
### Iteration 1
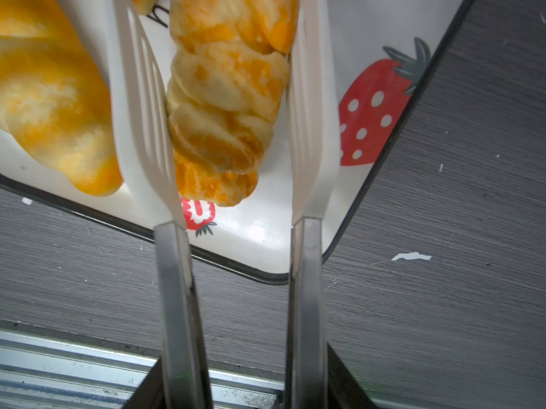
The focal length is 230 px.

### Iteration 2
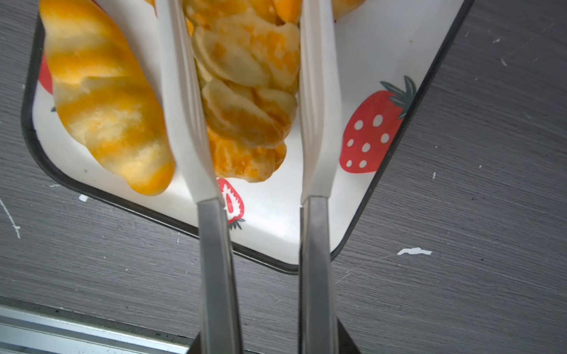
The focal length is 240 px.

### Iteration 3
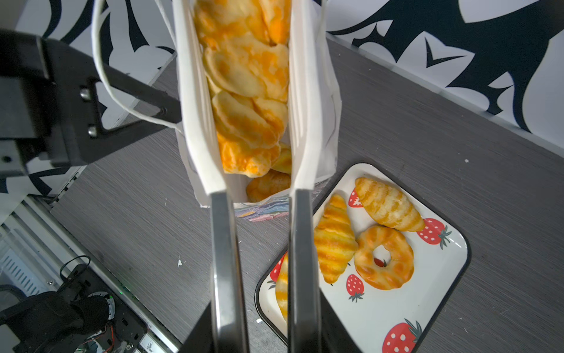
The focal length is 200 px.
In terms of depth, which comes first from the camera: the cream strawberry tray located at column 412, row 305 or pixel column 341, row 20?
cream strawberry tray located at column 412, row 305
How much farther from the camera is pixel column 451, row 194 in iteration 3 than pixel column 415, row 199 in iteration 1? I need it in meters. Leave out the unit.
0.206
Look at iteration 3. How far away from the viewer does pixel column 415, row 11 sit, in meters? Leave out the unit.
0.395
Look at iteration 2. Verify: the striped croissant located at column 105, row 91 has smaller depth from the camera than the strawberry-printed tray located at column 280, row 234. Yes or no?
Yes
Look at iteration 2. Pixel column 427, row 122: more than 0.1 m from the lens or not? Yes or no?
Yes
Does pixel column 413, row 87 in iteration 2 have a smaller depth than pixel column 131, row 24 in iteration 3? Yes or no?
Yes
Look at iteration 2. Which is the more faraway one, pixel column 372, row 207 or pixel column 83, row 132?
pixel column 372, row 207
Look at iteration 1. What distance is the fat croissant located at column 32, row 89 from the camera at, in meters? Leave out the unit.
0.101
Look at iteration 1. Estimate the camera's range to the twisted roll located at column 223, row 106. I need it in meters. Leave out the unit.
0.103
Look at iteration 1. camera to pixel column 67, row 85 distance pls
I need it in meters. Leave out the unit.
0.108
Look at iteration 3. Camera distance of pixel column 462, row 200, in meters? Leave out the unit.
0.397
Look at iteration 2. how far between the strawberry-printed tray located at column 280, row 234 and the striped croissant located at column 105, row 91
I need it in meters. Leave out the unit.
0.162
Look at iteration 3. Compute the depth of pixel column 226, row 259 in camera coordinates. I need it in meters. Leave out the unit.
0.067
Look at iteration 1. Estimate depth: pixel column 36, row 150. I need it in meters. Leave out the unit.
0.111
